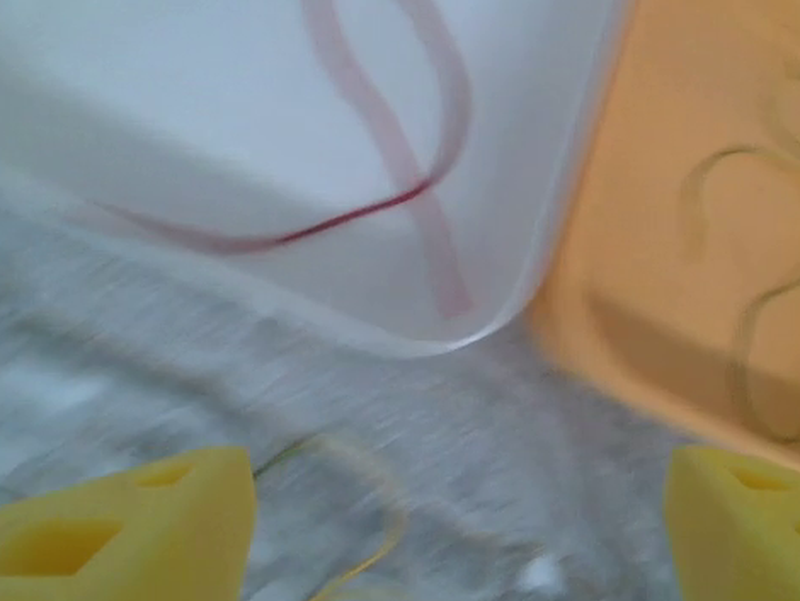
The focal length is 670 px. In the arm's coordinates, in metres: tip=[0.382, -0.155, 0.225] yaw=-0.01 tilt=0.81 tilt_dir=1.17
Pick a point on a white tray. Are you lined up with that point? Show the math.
White tray: pixel (102, 40)
Going straight down, the gripper lands at: (275, 445)
Offset right in the picture ≈ -0.089 m
Offset up in the picture ≈ 0.169 m
Picture right, in the arm's axes = (cos(yaw), sin(yaw)) = (cos(-0.01), sin(-0.01)) = (1.000, -0.010)
Picture up, in the arm's axes = (-sin(yaw), cos(yaw)) = (0.010, 1.000)
Move = offset right * picture right + offset up * picture up = -0.089 * (1.000, -0.010) + 0.169 * (0.010, 1.000) = (-0.087, 0.170) m
New position = tip + move = (0.382, -0.155) + (-0.087, 0.170) = (0.295, 0.015) m
Distance to move = sqrt((-0.087)^2 + 0.170^2) = 0.191 m
Lined up (within 0.02 m)? 0.191 >= 0.02, so no
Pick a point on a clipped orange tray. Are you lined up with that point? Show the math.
Clipped orange tray: pixel (635, 315)
Going straight down, the gripper lands at: (275, 445)
Offset right in the picture ≈ 0.179 m
Offset up in the picture ≈ 0.065 m
Picture right, in the arm's axes = (cos(yaw), sin(yaw)) = (cos(-0.01), sin(-0.01)) = (1.000, -0.010)
Picture up, in the arm's axes = (-sin(yaw), cos(yaw)) = (0.010, 1.000)
Move = offset right * picture right + offset up * picture up = 0.179 * (1.000, -0.010) + 0.065 * (0.010, 1.000) = (0.180, 0.063) m
New position = tip + move = (0.382, -0.155) + (0.180, 0.063) = (0.562, -0.092) m
Distance to move = sqrt(0.180^2 + 0.063^2) = 0.191 m
Lined up (within 0.02 m)? 0.191 >= 0.02, so no
